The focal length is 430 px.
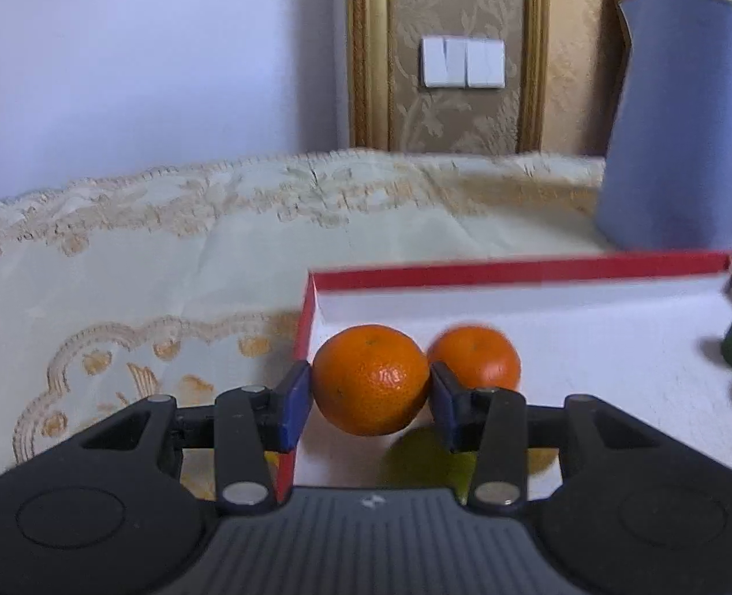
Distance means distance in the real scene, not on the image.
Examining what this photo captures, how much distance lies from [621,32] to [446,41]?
552 millimetres

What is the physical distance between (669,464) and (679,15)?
32.6 cm

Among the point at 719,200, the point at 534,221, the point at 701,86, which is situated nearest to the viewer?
the point at 701,86

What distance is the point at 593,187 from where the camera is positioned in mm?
430

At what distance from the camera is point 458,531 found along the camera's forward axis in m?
0.06

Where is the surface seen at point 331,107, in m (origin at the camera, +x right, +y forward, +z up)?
(-0.069, 0.770, 0.364)

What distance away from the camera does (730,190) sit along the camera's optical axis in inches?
9.35

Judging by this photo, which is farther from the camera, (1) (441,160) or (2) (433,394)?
(1) (441,160)

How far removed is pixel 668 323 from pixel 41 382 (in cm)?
39.5

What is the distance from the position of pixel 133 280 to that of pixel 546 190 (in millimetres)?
404

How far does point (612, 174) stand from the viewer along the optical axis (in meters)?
0.32

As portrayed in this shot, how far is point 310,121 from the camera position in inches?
30.50

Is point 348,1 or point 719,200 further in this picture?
point 348,1

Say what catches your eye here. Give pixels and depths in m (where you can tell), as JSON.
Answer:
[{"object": "red tray", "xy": [500, 268], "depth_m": 0.236}, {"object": "orange tangerine", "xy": [370, 379], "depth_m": 0.133}, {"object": "green fruit", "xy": [419, 458]}]

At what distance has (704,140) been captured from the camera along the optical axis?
0.23 m

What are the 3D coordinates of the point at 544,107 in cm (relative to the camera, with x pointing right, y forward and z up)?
(37.4, 78.2, 39.2)

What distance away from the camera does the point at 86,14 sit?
524 millimetres

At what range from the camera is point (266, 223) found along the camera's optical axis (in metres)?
0.36
